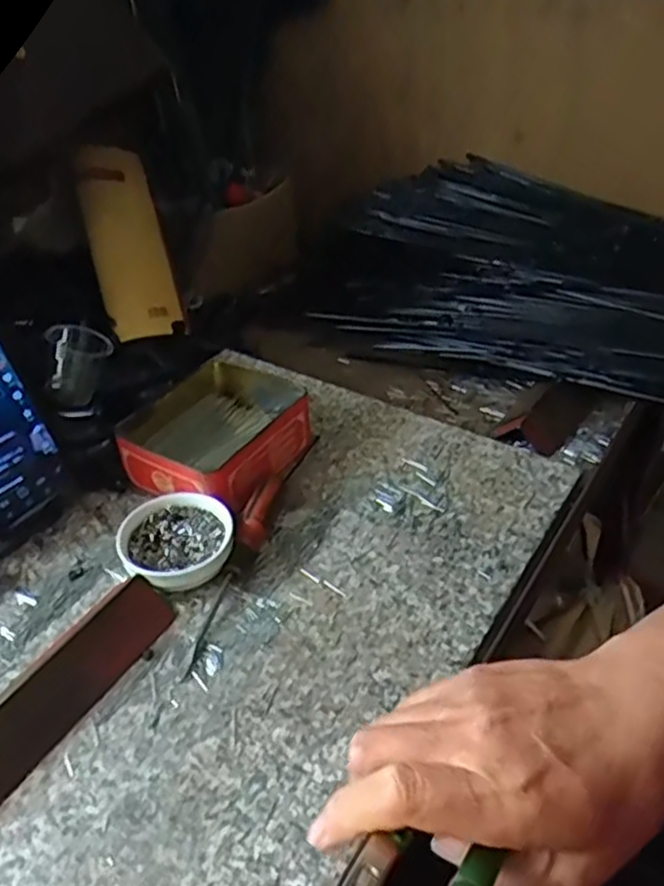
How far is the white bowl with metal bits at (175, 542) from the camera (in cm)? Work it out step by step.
Edge pixels: (115, 540), (234, 540)
Real span across the line of sight ≈ 7.7 cm
Apparent span = 234 − 115 = 119 px
Focal length ≈ 700 px
Distance from the camera = focal length × real span ÷ apparent span = 700 × 7.7 ÷ 119 = 45.3 cm
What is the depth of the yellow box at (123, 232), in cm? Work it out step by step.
Edge pixels: (99, 145), (152, 337)
Real span across the line of sight ≈ 19.5 cm
Apparent span = √((152 − 99)² + (337 − 145)²) = 199 px
Distance from the camera = focal length × real span ÷ apparent span = 700 × 19.5 ÷ 199 = 68.6 cm
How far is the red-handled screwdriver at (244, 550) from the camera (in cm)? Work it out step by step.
Edge pixels: (257, 489), (188, 679)
Real span across the line of sight ≈ 13.1 cm
Apparent span = √((257 − 188)² + (679 − 489)²) = 202 px
Distance from the camera = focal length × real span ÷ apparent span = 700 × 13.1 ÷ 202 = 45.4 cm
